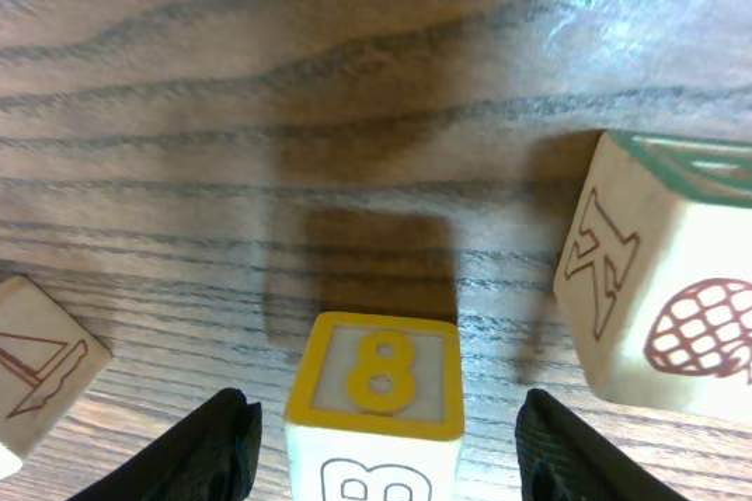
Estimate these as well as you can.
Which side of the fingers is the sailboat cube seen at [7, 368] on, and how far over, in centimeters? 7.4 centimeters to the left
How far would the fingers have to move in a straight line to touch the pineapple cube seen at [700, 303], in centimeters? 6.4 centimeters
